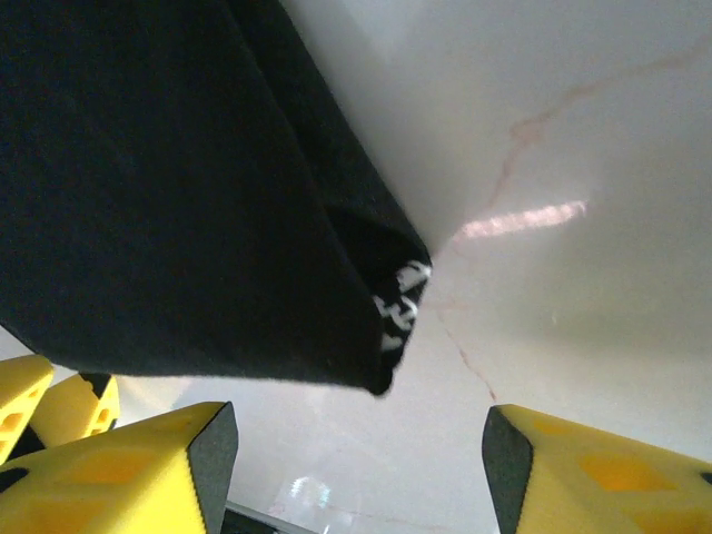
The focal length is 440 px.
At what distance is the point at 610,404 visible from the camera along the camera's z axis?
0.100m

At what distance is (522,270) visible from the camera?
3.35 inches

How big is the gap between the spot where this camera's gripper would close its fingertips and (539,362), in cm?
4.4

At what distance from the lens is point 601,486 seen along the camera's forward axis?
0.197ft

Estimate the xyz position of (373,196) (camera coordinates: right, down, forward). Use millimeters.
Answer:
(4, -14, 85)

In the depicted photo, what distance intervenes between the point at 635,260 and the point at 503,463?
0.044 metres

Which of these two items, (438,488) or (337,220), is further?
(438,488)

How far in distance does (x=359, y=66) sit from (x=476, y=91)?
0.020 meters

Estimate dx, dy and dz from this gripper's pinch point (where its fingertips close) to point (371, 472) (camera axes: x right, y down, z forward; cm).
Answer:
(0.6, 5.9, 10.2)

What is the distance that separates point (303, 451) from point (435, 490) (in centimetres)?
7.1

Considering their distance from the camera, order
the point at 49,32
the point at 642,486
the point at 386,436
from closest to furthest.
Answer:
1. the point at 642,486
2. the point at 49,32
3. the point at 386,436

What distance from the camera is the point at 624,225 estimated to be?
2.77 inches

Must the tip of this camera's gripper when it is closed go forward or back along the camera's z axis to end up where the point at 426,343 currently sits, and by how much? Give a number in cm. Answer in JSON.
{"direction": "forward", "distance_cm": 2.0}

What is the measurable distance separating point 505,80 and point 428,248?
37 millimetres

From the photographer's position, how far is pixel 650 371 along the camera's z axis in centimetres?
8.8

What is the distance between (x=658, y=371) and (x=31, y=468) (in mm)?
112

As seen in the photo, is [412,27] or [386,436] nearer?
[412,27]

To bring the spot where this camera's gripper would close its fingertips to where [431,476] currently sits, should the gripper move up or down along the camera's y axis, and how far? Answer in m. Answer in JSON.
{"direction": "down", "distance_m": 0.049}

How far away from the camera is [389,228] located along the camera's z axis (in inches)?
3.46

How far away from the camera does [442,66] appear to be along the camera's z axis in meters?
0.066

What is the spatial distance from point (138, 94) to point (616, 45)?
8.2 centimetres

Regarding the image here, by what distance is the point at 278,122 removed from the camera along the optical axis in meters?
0.077

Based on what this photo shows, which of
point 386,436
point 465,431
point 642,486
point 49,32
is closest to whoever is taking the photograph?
point 642,486

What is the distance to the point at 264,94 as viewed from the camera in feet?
0.246

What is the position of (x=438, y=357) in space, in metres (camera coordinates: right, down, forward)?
(0.023, 0.024, 0.116)

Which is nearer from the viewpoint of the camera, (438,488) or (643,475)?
(643,475)

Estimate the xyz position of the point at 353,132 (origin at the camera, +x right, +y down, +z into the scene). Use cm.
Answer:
(0.0, -2.5, 8.0)
